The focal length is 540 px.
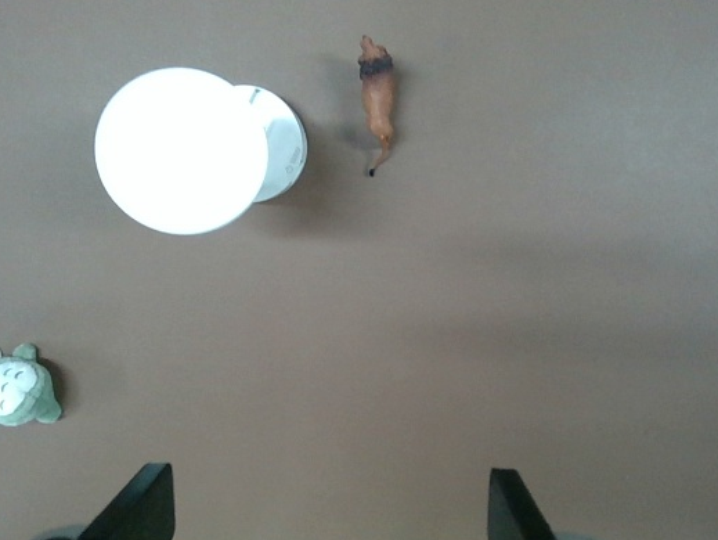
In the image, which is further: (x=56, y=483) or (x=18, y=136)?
(x=56, y=483)

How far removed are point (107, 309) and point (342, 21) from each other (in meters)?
0.42

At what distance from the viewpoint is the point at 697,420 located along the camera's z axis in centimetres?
63.2

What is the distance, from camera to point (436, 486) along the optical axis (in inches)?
25.83

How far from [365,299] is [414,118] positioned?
20.7 cm

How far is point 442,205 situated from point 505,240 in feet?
0.27

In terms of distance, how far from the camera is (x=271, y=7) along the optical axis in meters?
0.57

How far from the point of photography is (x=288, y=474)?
0.66 m

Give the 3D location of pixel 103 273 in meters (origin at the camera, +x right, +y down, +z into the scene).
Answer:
(-0.297, 0.004, 0.623)

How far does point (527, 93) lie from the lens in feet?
1.89

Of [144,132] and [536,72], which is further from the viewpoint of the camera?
[536,72]

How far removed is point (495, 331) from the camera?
2.036 feet

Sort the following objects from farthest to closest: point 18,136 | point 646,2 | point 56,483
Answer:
point 56,483 → point 18,136 → point 646,2

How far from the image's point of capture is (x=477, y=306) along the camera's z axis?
61.6 centimetres

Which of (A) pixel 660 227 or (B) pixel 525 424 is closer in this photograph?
(A) pixel 660 227

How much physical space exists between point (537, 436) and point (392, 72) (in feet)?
1.48

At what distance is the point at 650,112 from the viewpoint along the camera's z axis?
0.58 m

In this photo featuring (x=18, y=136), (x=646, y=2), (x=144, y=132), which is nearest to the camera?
(x=144, y=132)

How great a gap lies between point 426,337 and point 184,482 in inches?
14.09

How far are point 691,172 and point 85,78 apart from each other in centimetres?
66.6

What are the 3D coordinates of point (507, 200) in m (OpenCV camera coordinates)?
(0.164, -0.077, 0.596)

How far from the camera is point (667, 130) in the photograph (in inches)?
22.77

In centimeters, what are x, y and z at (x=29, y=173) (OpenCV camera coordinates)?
(-36.8, -10.7, 60.6)
